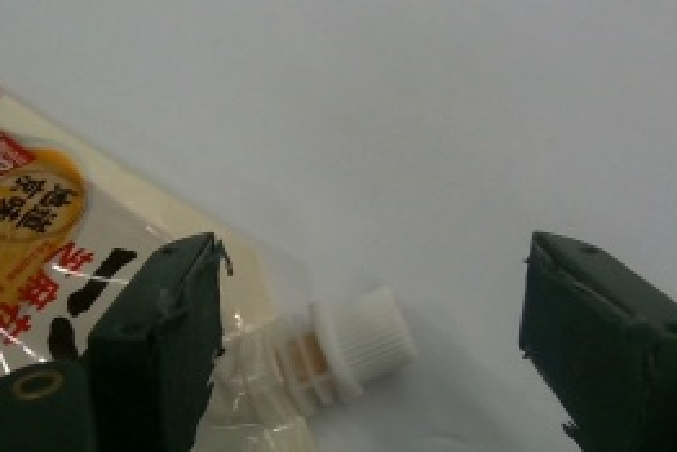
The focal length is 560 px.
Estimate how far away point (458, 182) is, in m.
0.155
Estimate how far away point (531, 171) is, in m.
0.155
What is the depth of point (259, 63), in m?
0.174
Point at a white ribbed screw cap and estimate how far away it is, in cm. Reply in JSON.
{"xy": [360, 329], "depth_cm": 12.9}
